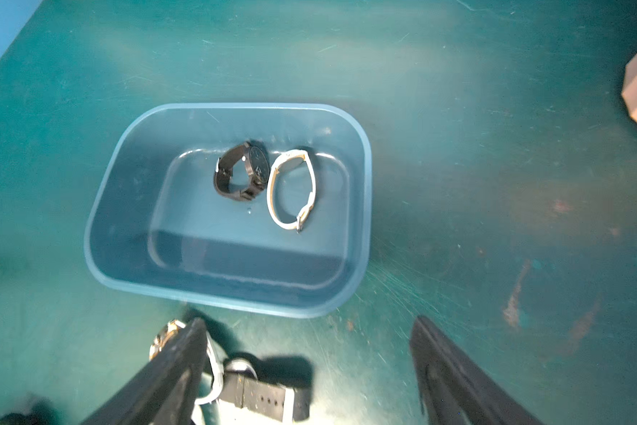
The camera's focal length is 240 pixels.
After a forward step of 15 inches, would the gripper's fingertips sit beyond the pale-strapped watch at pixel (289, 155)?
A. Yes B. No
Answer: A
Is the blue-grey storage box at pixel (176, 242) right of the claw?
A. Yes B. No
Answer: B
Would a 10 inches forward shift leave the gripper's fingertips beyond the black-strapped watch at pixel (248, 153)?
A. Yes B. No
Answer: A
